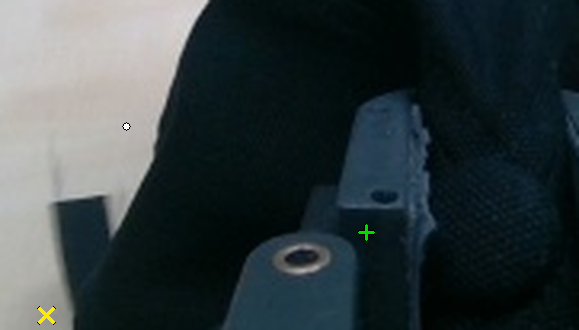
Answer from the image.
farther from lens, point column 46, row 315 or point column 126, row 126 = point column 126, row 126
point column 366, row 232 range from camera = 0.080 metres
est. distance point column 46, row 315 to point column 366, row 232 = 0.197 metres
